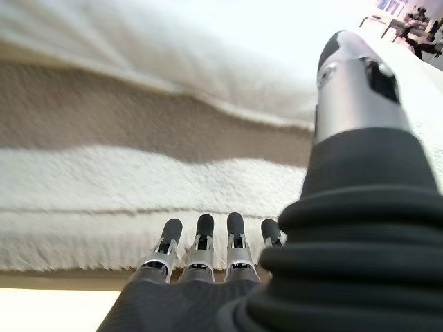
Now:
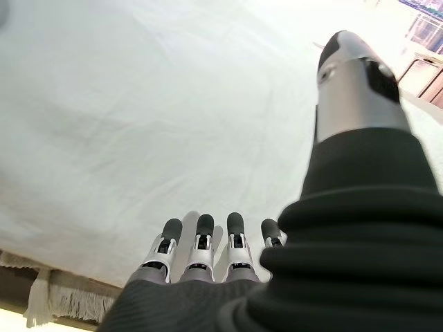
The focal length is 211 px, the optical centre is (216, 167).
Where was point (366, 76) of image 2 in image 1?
on the gripper
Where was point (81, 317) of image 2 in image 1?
[10, 266]
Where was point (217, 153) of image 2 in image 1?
[140, 33]
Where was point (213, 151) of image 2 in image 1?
[134, 31]
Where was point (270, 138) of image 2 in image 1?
[206, 21]
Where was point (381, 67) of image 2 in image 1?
on the gripper
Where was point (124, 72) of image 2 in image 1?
out of view
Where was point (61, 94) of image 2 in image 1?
out of view
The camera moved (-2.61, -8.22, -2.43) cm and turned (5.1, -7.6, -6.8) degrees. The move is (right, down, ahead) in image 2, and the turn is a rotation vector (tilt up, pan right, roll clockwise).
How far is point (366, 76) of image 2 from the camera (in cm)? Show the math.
In image 1: it moves with the camera, so can't triangulate
Depth ≈ 6.3 cm
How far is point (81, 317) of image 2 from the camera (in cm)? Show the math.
In image 1: (10, 266)
Lens distortion: small
Corrected for the turn = (10, 266) rotated by (-5.1, 7.6, 6.8) degrees = (42, 255)
Shift in y = 255 − 317 = -62 px
Pixels from centre = 255 − 167 = 88 px
Depth = (focal length × move down − pixels from centre × move ahead) / shift = (211 × (-8.22) − 88 × (-2.43)) / (-62) = (-1734.42 − (-213.84)) / (-62) = -1520.58 / (-62) = 24.5 cm
